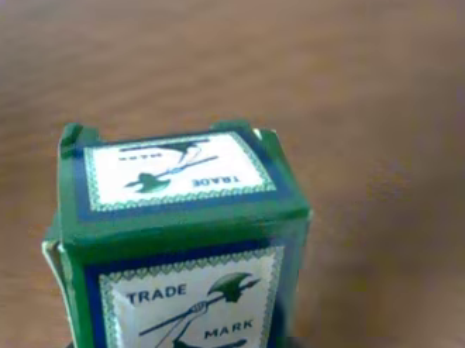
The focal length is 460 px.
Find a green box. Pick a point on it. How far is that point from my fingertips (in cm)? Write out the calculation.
Where the fingertips would meet: at (182, 347), depth ≈ 9.5 cm
Green box: at (175, 243), depth ≈ 5.7 cm
Ahead = object depth - fingertip depth = 5.7 - 9.5 = -3.8 cm
Right of the fingertips ≈ 0.0 cm
Down from the fingertips ≈ -2.6 cm
Total distance = √(ahead² + right² + down²) = √((-3.8)² + 0.0² + (-2.6)²) = 4.6 cm
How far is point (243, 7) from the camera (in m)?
0.158
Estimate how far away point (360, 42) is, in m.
0.133
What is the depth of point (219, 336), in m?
0.066
